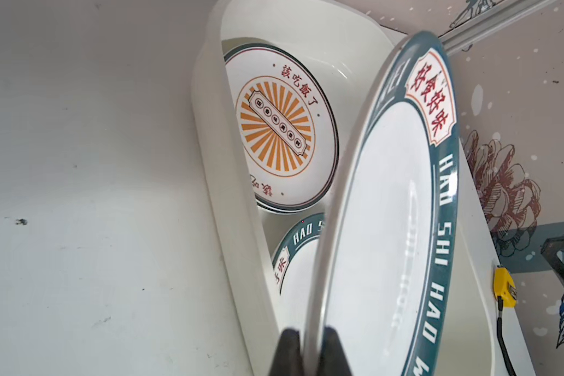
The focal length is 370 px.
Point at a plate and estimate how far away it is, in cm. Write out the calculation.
Pixel: (288, 132)
Edge pixels: (270, 45), (303, 209)
Span in pixels = √((303 − 270)² + (209 − 45)²) = 167 px
Physical span ≈ 18.2 cm
Depth = focal length × physical span / span in pixels = 370 × 18.2 / 167 = 40.3 cm
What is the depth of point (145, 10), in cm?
36.9
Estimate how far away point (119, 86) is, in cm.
32.5
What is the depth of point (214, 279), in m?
0.329
